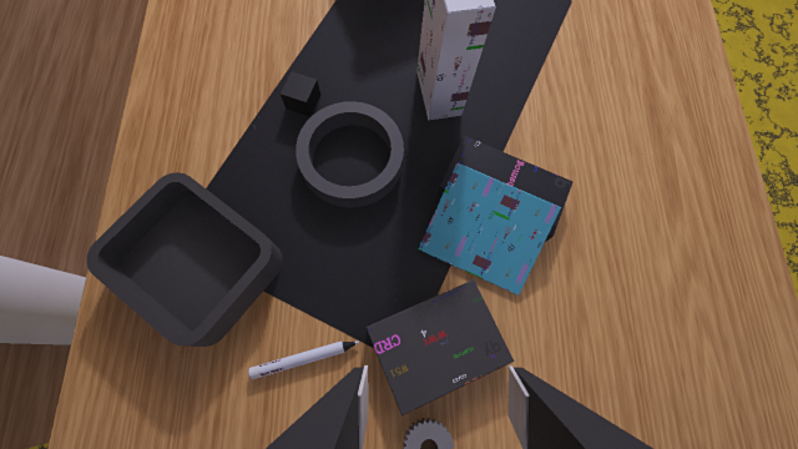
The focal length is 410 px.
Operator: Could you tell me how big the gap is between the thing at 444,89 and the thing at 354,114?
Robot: 38 millimeters
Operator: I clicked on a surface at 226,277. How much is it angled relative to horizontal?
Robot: 0 degrees
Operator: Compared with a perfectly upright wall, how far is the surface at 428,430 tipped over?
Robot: 88 degrees
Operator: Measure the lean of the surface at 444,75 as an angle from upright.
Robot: 0 degrees
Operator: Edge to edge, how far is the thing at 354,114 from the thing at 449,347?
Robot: 105 millimeters
